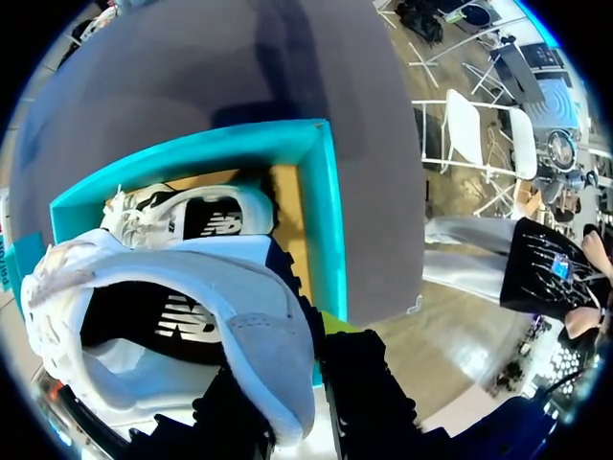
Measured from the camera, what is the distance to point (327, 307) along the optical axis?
0.232 meters

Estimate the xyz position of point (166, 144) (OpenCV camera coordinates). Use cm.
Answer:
(-11.5, -7.5, 12.7)

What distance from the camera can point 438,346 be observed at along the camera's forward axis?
1645 millimetres

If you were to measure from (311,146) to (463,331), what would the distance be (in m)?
2.768

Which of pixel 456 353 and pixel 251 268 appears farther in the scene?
pixel 456 353

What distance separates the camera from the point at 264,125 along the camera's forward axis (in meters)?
0.141

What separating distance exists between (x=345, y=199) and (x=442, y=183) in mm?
1385

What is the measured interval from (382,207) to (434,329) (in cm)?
193.8

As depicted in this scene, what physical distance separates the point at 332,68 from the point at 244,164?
0.232 m

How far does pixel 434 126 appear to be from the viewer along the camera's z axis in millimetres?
1124

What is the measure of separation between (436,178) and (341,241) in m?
1.457

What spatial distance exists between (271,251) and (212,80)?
30.6cm

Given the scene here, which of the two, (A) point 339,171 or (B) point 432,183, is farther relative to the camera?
(B) point 432,183

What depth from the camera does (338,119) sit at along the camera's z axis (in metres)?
0.282

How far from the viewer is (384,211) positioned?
0.328 meters

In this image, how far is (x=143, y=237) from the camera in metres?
0.173

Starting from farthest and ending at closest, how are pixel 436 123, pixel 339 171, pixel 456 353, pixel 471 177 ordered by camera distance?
pixel 456 353
pixel 471 177
pixel 436 123
pixel 339 171

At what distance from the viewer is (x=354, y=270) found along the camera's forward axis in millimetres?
339

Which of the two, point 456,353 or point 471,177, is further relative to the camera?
point 456,353

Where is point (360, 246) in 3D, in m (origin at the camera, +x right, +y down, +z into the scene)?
(0.093, 0.020, 0.332)

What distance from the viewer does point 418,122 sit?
106.3cm

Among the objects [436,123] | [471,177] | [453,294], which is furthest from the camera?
[453,294]

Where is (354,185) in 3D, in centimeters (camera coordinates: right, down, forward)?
(7.9, -7.8, 30.9)
